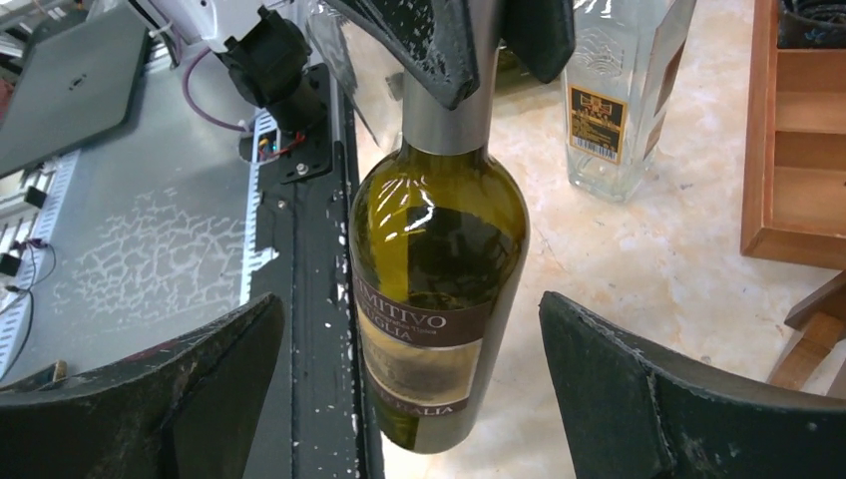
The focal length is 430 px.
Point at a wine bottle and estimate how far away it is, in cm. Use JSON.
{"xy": [439, 239], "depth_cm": 13.9}
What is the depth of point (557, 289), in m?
0.378
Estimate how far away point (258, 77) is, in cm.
45.3
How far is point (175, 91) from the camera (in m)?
0.711
